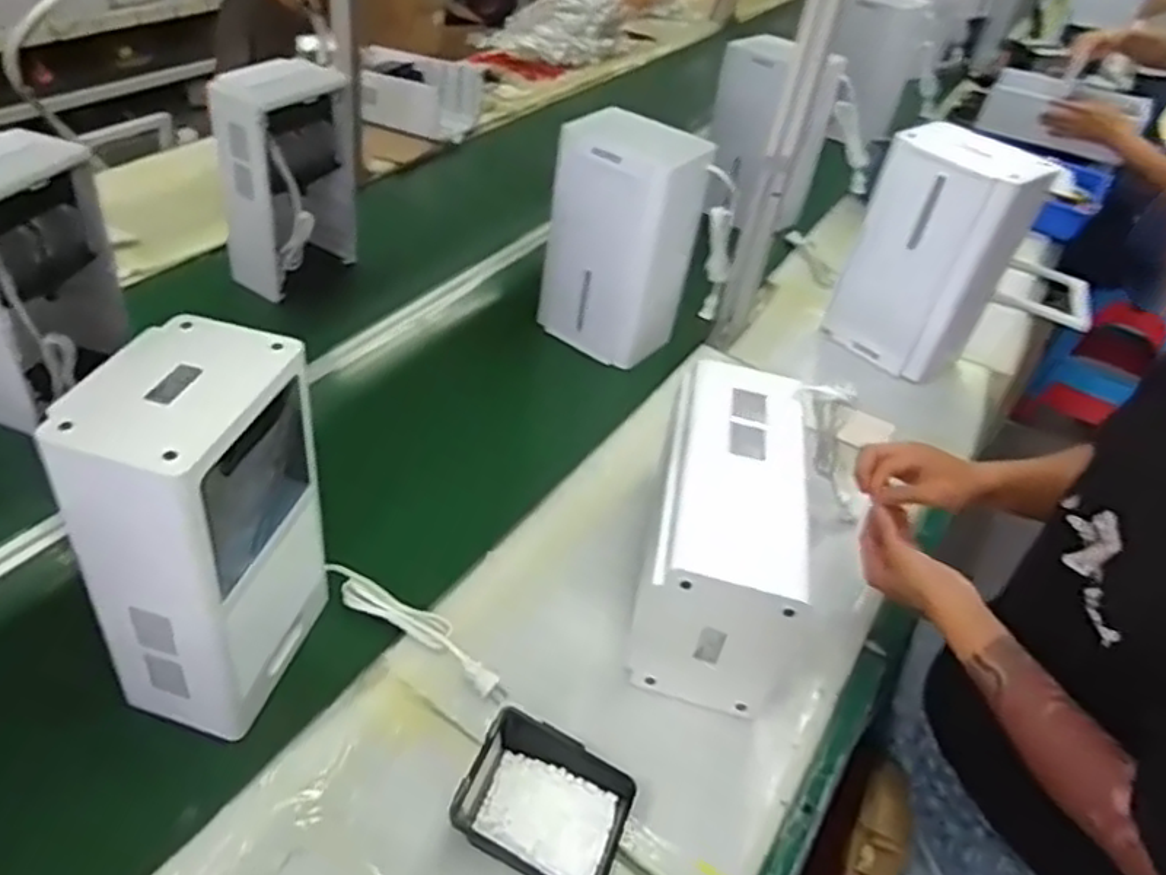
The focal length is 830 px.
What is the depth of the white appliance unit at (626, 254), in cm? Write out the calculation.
Edge pixels: (643, 116), (586, 355)
True size ≈ 38.6 cm
Size in pixels = √((643 - 586)² + (355 - 116)²) = 246 px
Distance from the camera = focal length × true size / size in pixels = 830 × 38.6 / 246 = 130.2 cm
